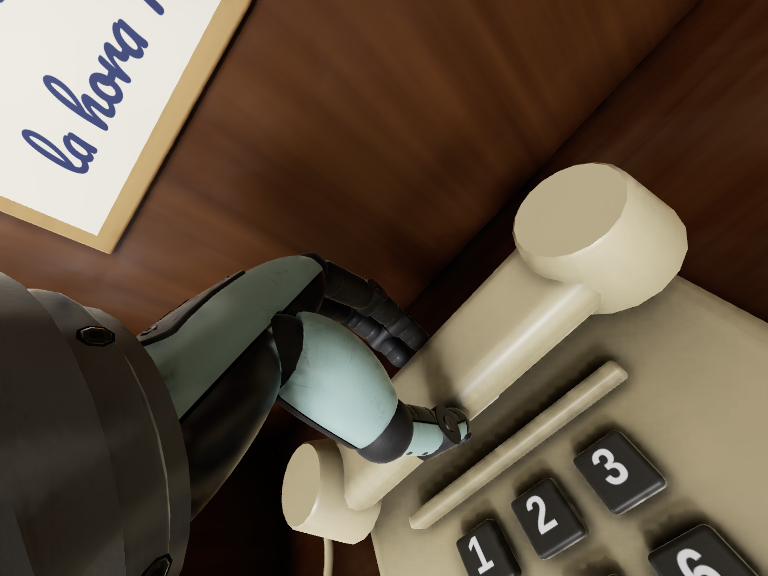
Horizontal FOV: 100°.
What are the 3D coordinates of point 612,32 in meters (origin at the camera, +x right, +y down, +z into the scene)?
(0.152, -0.170, 0.213)

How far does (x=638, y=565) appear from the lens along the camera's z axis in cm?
10.5

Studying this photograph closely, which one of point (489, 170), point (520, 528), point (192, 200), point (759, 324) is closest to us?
point (759, 324)

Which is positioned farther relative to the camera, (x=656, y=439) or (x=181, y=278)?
(x=181, y=278)

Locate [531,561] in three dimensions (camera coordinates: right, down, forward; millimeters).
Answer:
(58, 107, 125)

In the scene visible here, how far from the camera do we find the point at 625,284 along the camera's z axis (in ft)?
0.36

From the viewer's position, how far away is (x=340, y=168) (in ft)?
0.69

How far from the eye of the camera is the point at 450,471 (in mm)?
164

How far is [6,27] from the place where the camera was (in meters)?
0.13

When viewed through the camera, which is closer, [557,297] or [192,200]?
[557,297]

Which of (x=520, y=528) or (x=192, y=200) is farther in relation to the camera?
(x=192, y=200)

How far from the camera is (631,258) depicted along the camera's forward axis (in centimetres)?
10.3

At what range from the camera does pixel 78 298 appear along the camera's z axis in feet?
0.68

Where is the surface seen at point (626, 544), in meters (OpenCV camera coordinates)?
(0.083, 0.087, 0.109)

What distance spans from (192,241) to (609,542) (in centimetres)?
25.5

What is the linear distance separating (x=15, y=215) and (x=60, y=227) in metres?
0.02

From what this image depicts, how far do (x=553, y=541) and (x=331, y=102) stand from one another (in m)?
0.23

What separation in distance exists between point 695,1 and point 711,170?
0.472 ft

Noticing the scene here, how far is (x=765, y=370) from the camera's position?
0.339ft

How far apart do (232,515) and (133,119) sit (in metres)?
0.30

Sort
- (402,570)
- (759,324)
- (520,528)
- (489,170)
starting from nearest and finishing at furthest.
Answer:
(759,324) < (520,528) < (402,570) < (489,170)

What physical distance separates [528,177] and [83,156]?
0.943 feet

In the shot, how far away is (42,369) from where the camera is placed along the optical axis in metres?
0.03
